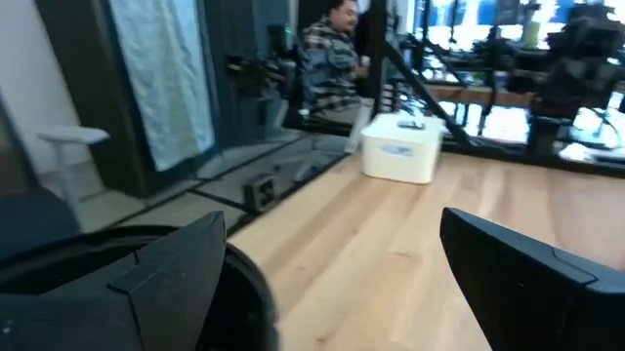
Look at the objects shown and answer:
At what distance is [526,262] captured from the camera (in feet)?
0.24

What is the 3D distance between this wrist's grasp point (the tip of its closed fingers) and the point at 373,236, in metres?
0.33

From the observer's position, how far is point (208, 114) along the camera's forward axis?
8.738ft

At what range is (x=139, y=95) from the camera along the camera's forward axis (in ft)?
6.48

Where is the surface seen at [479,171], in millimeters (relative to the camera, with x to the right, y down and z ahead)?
(332, -8, 627)

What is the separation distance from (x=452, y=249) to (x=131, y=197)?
245.3 cm

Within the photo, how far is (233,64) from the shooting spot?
748mm

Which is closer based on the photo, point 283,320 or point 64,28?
point 283,320

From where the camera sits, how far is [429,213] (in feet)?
1.57

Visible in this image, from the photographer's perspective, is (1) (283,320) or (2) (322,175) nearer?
(1) (283,320)

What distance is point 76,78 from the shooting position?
190.4cm

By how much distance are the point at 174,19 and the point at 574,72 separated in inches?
90.44

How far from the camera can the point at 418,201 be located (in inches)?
20.15

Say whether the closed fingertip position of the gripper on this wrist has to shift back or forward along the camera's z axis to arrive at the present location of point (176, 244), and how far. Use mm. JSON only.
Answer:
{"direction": "back", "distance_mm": 30}

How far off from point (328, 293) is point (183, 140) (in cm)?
235.2

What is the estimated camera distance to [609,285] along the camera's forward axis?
0.06 m

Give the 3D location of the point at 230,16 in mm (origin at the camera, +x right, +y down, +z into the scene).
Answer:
(-665, -1321, 2622)

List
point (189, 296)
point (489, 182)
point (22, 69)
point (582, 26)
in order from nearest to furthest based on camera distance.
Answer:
point (189, 296), point (582, 26), point (489, 182), point (22, 69)

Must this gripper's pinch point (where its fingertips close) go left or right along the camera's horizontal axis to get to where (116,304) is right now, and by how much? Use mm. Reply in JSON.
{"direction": "left", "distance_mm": 44}

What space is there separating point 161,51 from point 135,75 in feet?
0.89

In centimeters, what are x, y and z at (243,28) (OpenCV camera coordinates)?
(-58.5, -127.0, 274.3)

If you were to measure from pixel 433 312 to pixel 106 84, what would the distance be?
2137mm

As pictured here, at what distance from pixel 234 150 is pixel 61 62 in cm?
142.9

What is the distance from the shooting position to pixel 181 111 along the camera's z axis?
7.736ft

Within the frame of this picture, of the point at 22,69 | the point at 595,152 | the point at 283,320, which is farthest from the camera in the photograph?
the point at 22,69

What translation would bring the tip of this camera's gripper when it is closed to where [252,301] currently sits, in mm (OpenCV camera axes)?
(-41, 48, 58)

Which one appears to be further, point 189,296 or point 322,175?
point 322,175
